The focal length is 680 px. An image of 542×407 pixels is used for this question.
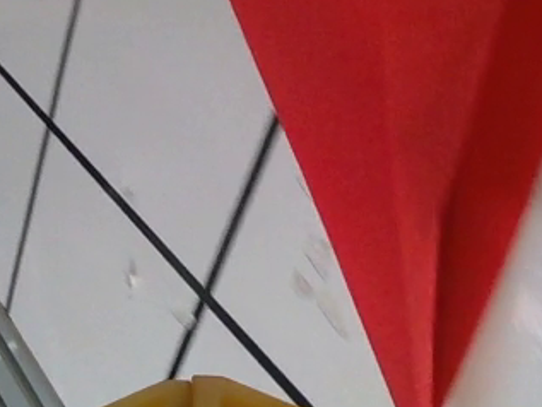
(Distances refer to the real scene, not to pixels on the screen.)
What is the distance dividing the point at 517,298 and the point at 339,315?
1.69 inches

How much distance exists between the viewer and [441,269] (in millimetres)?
144

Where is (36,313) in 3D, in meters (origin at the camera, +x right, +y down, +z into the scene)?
(-0.097, 0.046, 0.272)

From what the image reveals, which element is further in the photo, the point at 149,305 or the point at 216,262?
the point at 149,305

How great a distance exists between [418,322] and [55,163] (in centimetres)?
15.5

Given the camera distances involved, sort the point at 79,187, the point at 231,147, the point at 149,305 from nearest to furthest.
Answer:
1. the point at 231,147
2. the point at 149,305
3. the point at 79,187

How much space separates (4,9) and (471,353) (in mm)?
218

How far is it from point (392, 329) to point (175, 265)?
77 millimetres

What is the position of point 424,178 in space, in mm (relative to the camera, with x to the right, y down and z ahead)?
(31, -5, 143)

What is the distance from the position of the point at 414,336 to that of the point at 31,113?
17.5 centimetres

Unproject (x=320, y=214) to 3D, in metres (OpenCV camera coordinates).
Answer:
(0.011, 0.002, 0.163)

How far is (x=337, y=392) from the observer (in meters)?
0.168

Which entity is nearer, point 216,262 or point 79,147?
point 216,262

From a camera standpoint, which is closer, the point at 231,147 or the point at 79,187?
the point at 231,147

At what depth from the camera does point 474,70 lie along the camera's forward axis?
13.3 centimetres

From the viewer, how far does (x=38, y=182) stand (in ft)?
0.849

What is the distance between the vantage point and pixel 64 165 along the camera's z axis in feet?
0.799

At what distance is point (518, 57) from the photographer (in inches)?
5.02

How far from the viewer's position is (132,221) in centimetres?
21.7

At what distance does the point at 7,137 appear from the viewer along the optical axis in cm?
27.2

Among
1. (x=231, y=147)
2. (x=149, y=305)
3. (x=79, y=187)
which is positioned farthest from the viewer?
(x=79, y=187)

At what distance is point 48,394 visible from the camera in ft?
0.895
